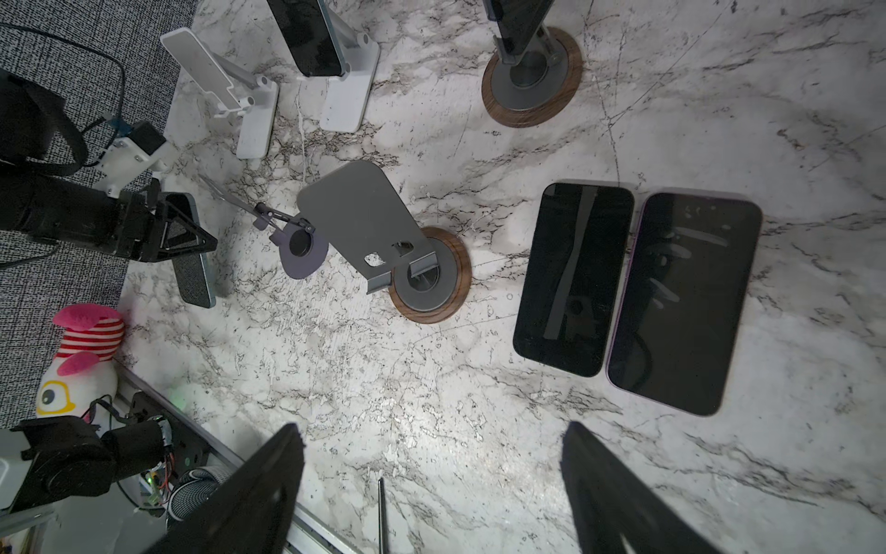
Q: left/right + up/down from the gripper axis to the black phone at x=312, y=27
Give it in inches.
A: Left: 5.0 inches and up: 6.0 inches.
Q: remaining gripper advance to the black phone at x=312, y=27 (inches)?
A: Approximately 13.0 inches.
